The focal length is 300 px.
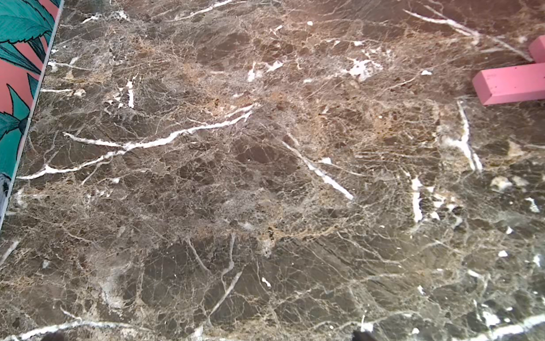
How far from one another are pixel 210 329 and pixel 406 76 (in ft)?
1.018

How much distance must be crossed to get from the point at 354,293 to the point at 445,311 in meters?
0.066

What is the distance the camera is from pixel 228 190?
297 millimetres

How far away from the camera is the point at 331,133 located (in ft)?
1.074

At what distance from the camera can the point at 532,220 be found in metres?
0.300

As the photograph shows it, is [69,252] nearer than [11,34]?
Yes

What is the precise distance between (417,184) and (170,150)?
241mm

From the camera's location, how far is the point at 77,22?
0.389 metres

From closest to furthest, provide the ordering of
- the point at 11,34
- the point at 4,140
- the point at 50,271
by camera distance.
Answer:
the point at 50,271, the point at 4,140, the point at 11,34

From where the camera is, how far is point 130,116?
0.328 meters

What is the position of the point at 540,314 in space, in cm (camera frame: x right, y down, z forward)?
(19.4, 10.1, 27.1)

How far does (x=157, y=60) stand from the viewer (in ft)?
1.187

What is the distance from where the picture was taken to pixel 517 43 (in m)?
0.375

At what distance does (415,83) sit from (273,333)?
0.900 ft

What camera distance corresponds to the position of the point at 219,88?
1.138 ft

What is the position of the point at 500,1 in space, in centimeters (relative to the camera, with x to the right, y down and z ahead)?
(24.2, -17.4, 39.9)

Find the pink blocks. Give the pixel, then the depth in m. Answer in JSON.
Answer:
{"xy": [541, 76], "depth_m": 0.340}

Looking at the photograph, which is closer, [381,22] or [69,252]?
[69,252]
